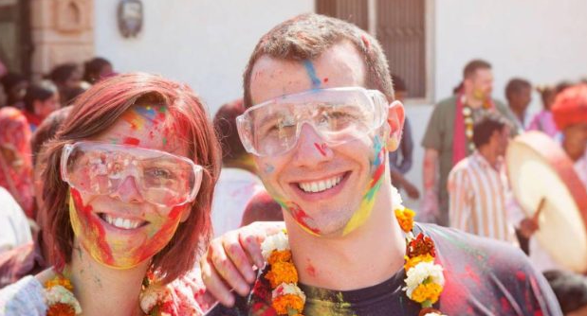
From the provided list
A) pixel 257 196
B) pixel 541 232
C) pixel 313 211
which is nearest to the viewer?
pixel 313 211

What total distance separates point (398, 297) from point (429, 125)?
19.8ft

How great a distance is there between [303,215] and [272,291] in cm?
21

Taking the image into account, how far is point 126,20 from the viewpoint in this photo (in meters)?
8.90

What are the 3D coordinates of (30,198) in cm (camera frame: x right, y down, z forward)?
(-147, 23, 629)

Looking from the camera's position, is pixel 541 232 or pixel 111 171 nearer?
pixel 111 171

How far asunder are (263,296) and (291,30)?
668mm

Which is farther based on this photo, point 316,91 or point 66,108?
point 66,108

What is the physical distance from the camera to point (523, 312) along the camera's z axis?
2.72 metres

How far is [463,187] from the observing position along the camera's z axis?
6.61m

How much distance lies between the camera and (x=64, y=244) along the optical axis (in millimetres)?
3162

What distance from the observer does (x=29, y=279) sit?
3.04m

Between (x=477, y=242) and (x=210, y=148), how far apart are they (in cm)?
81

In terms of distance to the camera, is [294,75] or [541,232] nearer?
[294,75]

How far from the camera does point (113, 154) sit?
9.93 feet

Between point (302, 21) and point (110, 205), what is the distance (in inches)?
28.8

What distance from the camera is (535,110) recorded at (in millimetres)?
12445

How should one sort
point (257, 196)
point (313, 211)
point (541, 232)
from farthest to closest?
point (541, 232)
point (257, 196)
point (313, 211)

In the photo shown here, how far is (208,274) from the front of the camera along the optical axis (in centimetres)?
293

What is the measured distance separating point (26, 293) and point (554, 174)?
3.89m

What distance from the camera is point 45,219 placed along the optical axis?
3221 mm

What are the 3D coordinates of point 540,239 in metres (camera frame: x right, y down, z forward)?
(1.50, 0.50, 6.83)

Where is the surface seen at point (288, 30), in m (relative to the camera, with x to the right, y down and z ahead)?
(-0.01, -0.32, 2.79)
